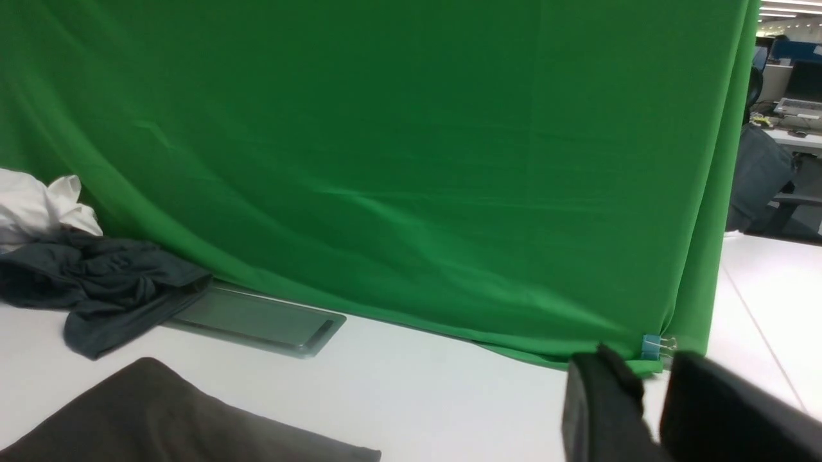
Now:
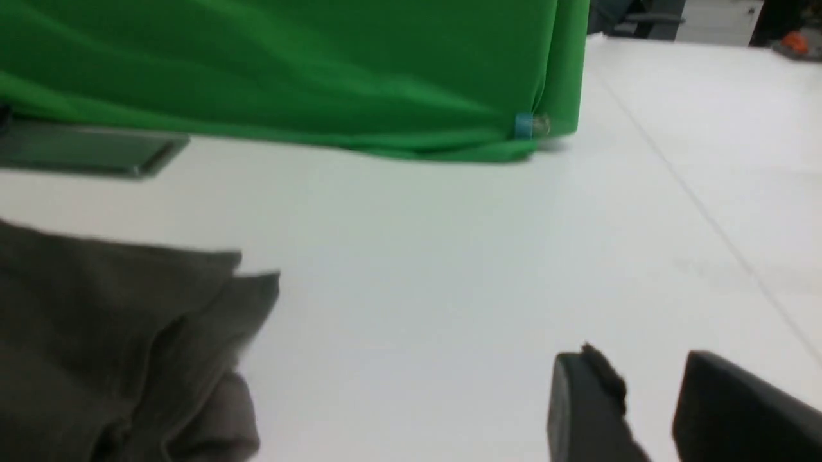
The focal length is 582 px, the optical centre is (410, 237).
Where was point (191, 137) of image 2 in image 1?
[346, 316]
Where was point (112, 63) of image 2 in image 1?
[295, 250]
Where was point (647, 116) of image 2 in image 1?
[781, 340]
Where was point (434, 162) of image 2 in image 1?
[559, 370]
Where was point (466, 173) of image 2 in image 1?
hidden
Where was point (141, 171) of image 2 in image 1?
[305, 348]
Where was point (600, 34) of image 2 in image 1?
[735, 233]
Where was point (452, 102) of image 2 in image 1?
[581, 315]
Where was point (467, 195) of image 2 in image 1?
hidden
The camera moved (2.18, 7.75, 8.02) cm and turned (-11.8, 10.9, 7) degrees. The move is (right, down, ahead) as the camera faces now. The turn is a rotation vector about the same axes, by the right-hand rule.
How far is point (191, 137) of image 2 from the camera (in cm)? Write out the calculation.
In image 1: (346, 316)
Lens distortion: small
Without the rotation = (346, 316) rotated by (11.8, -10.9, -7) degrees = (234, 211)
Disparity in y = 211 − 137 = 74 px
Pixels from centre = 211 − 237 = -26 px
Depth = (focal length × move down − pixels from centre × move ahead) ÷ disparity = (582 × 7.75 − (-26) × 8.02) ÷ 74 = (4510.5 − (-208.52)) ÷ 74 = 4719.02 ÷ 74 = 63.8 cm
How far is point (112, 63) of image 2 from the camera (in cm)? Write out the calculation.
In image 1: (295, 250)
Lens distortion: small
Without the rotation = (295, 250) rotated by (11.8, -10.9, -7) degrees = (166, 148)
Disparity in y = 148 − 63 = 85 px
Pixels from centre = 148 − 237 = -89 px
Depth = (focal length × move down − pixels from centre × move ahead) ÷ disparity = (582 × 7.75 − (-89) × 8.02) ÷ 85 = (4510.5 − (-713.78)) ÷ 85 = 5224.28 ÷ 85 = 61.5 cm
